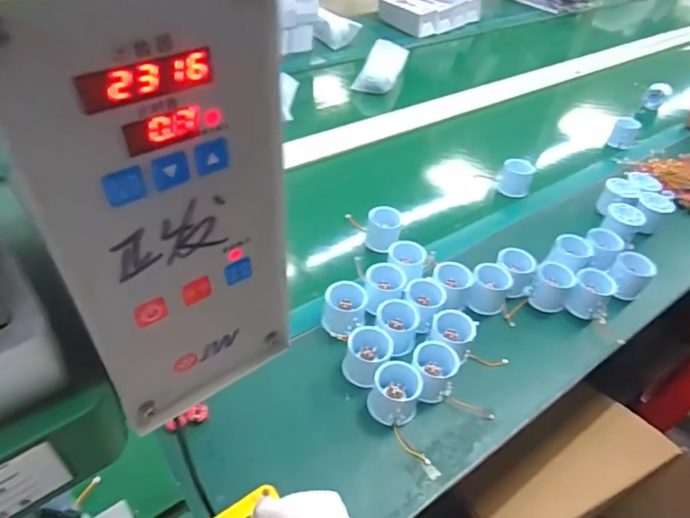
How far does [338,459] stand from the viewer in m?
0.55

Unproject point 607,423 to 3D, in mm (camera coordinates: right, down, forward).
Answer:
(505, 317, 969)

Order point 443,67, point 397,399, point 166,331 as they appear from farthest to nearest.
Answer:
point 443,67 → point 397,399 → point 166,331

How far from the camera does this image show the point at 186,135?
0.16 metres

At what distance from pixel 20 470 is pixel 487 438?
1.637 ft

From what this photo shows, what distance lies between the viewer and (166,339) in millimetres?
208

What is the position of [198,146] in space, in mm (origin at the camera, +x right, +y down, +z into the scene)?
(-47, -36, 163)

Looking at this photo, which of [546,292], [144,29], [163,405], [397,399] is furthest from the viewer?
[546,292]

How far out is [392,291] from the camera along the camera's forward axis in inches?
26.68

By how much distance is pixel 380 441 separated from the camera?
1.842 feet

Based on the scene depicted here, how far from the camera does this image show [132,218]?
0.16 m

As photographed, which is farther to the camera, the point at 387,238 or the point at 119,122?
the point at 387,238

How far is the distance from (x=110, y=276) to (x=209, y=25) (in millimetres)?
87

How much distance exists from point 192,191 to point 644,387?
5.121 ft

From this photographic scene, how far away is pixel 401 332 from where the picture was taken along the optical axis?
63.5 cm

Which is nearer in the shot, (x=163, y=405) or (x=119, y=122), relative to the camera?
(x=119, y=122)

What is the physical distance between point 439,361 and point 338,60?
1119 millimetres

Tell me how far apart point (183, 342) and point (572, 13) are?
236.5 centimetres

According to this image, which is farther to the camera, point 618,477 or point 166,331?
point 618,477

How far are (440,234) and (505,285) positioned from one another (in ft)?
0.63

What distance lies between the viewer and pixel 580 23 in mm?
2192

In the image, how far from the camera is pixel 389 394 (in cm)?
57.1

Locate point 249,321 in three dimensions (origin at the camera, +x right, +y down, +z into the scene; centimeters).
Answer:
(-4.5, 2.9, 23.8)
